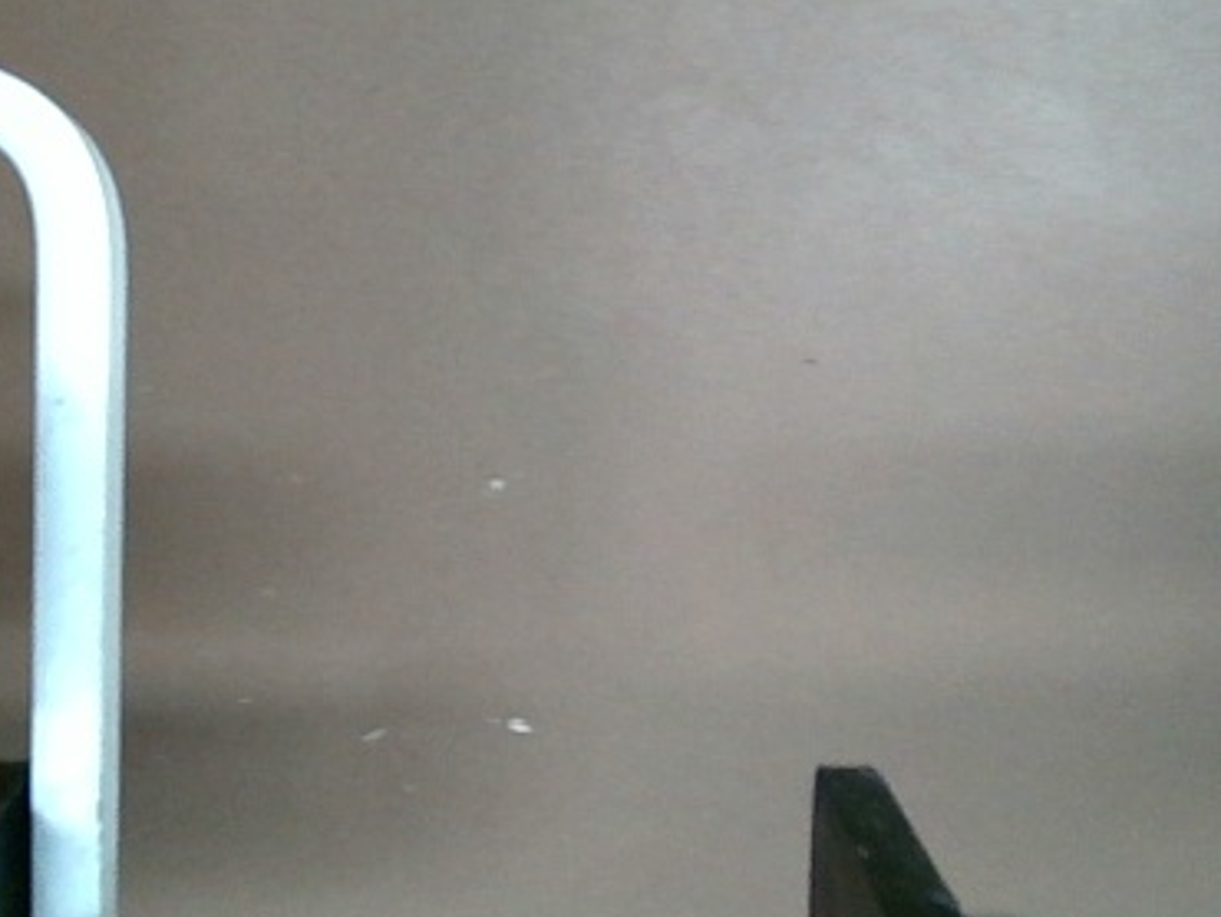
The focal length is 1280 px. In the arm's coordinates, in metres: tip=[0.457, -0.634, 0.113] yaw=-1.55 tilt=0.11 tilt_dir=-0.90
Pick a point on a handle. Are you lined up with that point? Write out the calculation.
Handle: pixel (70, 559)
Going straight down, the gripper lands at: (427, 640)
Gap right in the picture ~ -0.037 m
Gap up in the picture ~ 0.045 m
Picture right, in the arm's axes = (cos(yaw), sin(yaw)) = (cos(-1.55), sin(-1.55)) = (0.021, -1.000)
Picture up, in the arm's axes = (-sin(yaw), cos(yaw)) = (1.000, 0.021)
Move = gap right * picture right + gap up * picture up = -0.037 * (0.021, -1.000) + 0.045 * (1.000, 0.021) = (0.044, 0.038) m
Target = tip + move = (0.457, -0.634) + (0.044, 0.038) = (0.501, -0.596) m
Distance to move = sqrt(0.044**2 + 0.038**2) = 0.058 m
Lined up (within 0.02 m)? 0.058 >= 0.02, so no
